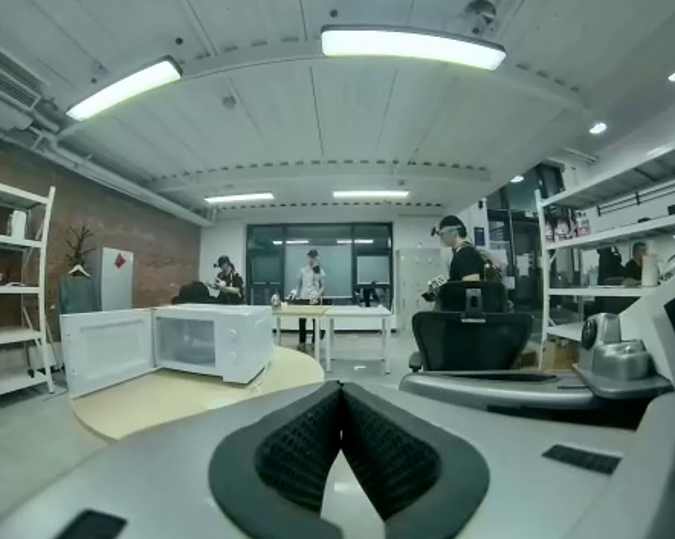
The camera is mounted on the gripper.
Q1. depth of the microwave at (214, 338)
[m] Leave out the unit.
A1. 0.77

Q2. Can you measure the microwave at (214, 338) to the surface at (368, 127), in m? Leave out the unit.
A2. 2.63

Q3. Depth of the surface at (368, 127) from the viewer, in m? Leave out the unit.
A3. 2.41

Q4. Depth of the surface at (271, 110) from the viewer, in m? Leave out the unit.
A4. 2.09

